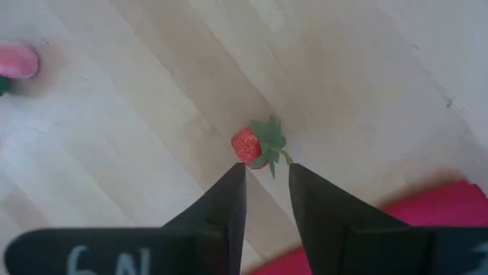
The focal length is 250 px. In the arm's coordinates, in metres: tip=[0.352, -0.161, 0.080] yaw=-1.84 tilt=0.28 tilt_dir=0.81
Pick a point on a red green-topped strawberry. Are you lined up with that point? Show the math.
Red green-topped strawberry: pixel (258, 142)
Where the gripper would land: (283, 137)
Error right in the picture ≈ -0.015 m
Error up in the picture ≈ 0.001 m
Picture right, in the arm's axes = (cos(yaw), sin(yaw)) = (cos(-1.84), sin(-1.84)) = (-0.266, -0.964)
Picture up, in the arm's axes = (-sin(yaw), cos(yaw)) = (0.964, -0.266)
Move = error right × picture right + error up × picture up = -0.015 × (-0.266, -0.964) + 0.001 × (0.964, -0.266) = (0.005, 0.014) m
New position = tip + move = (0.352, -0.161) + (0.005, 0.014) = (0.357, -0.147) m
Length of the move = √(0.005² + 0.014²) = 0.015 m
Lined up (within 0.02 m)? 0.015 < 0.02, so yes
